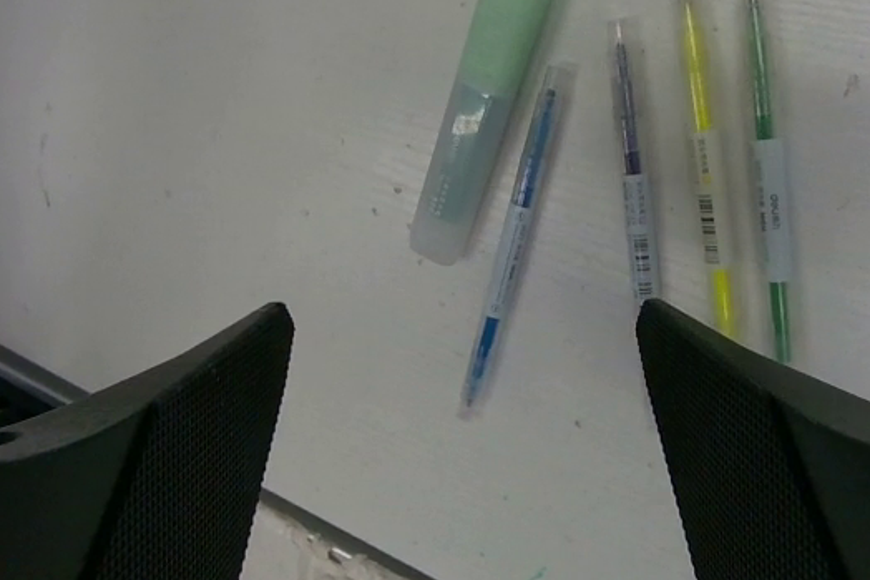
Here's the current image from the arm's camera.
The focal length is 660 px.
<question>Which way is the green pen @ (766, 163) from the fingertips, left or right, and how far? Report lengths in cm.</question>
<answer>right: 9.8</answer>
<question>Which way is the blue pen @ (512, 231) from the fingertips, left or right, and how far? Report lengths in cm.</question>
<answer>right: 1.7</answer>
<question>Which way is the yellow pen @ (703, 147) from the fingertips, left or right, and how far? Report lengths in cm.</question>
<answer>right: 8.0</answer>
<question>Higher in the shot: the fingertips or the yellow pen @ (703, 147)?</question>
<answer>the yellow pen @ (703, 147)</answer>
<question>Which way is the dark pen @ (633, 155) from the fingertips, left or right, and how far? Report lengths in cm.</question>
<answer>right: 5.8</answer>
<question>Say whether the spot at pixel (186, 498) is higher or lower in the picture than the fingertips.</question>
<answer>lower</answer>
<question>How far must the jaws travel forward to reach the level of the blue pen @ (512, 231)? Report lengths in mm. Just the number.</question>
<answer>79</answer>
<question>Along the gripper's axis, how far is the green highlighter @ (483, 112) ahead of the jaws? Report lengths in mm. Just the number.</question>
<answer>104</answer>
